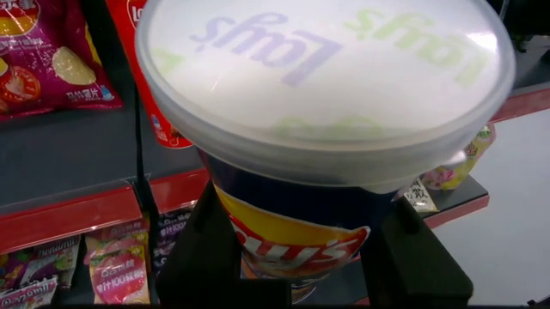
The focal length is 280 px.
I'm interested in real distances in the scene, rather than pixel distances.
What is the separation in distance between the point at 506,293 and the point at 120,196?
144.3 centimetres

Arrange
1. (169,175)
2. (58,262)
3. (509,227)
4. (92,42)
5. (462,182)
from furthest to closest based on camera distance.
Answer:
(509,227), (462,182), (58,262), (92,42), (169,175)

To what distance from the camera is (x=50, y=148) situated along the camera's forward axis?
34.1 centimetres

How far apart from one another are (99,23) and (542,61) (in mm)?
792

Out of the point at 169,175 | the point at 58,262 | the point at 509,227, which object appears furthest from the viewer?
the point at 509,227

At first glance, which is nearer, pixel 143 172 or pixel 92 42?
pixel 143 172

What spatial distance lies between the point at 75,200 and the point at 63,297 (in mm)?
467

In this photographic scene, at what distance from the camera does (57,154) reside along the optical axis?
0.332m

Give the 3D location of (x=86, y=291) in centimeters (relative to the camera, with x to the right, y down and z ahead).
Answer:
(-40.7, 28.5, 60.8)

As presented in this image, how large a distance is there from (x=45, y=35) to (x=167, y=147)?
8.00 inches

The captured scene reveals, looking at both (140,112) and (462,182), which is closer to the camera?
(140,112)

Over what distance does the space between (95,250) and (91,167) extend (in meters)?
0.430

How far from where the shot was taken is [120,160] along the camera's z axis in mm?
327

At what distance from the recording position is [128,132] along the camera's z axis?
0.364 meters

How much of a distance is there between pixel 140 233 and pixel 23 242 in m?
0.410

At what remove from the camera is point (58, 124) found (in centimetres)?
37.3

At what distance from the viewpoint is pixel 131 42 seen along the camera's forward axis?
9.69 inches

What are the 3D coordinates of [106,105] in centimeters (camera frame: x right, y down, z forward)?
(-23.5, -7.9, 39.3)

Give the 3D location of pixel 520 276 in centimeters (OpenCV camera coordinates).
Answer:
(102.9, 48.2, 115.4)

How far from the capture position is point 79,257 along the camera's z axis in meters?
0.651

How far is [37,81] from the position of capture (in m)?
0.352

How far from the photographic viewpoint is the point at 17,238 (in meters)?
0.281

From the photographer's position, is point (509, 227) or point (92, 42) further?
point (509, 227)
